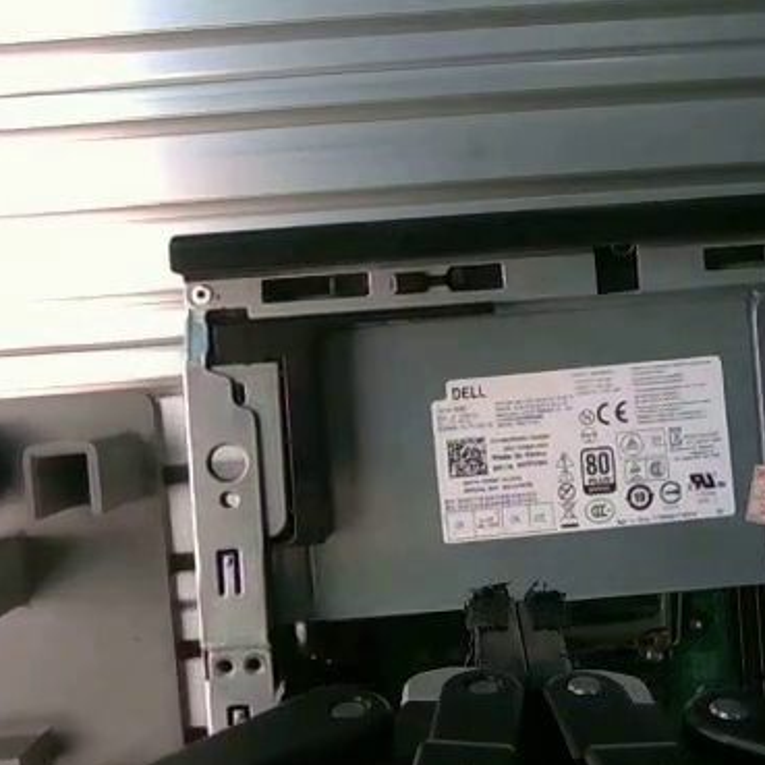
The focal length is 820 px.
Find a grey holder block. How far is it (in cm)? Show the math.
Pixel: (100, 473)
Edges: (24, 483), (150, 469)
Size in pixels = sqrt((150 - 24)**2 + (483 - 469)**2) = 127 px
True size ~ 5.2 cm
Distance = focal length * true size / size in pixels = 820 * 5.2 / 127 = 33.6 cm
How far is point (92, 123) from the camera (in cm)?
37.4
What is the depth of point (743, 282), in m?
0.209
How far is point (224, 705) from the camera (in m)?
0.197
